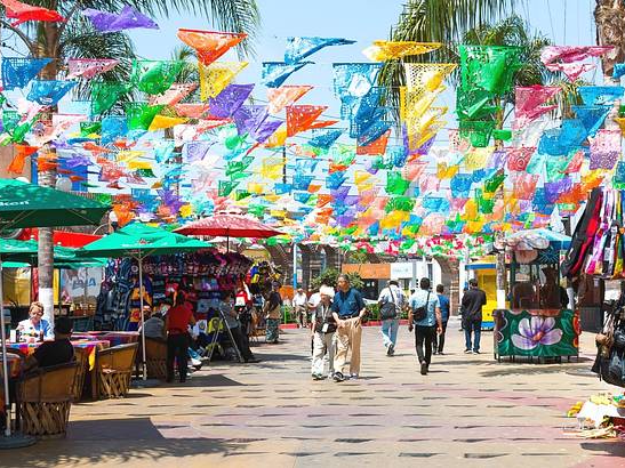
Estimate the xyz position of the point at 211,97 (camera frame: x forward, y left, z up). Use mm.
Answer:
(15381, 1483, 2014)

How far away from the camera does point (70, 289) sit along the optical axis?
40.0 meters

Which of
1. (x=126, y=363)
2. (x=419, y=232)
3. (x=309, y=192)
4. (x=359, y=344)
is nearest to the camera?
(x=126, y=363)

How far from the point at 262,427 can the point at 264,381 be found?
18.5 feet

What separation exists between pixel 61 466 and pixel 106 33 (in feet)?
43.1

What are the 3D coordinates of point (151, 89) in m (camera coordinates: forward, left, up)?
(15.55, 2.40, 2.16)

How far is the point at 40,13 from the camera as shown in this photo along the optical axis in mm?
13192

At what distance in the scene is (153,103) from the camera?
16860mm

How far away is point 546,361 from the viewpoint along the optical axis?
21.4m

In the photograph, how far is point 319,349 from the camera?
58.0 feet

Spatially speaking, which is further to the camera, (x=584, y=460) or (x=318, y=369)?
(x=318, y=369)

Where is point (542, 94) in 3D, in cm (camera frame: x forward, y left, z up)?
(1597, -350, 213)

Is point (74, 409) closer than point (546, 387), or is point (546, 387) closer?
point (74, 409)

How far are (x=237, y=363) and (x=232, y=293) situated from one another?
1577mm

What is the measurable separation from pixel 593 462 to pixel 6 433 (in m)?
5.83

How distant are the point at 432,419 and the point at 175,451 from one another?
144 inches

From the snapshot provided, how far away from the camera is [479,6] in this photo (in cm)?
1707

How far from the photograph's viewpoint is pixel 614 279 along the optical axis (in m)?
10.8

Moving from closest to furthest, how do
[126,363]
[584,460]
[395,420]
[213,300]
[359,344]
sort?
[584,460], [395,420], [126,363], [359,344], [213,300]

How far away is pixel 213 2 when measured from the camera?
18.6m

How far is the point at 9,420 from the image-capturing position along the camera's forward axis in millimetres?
10735

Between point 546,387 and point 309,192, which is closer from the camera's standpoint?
point 546,387

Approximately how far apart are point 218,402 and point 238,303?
12.4 meters
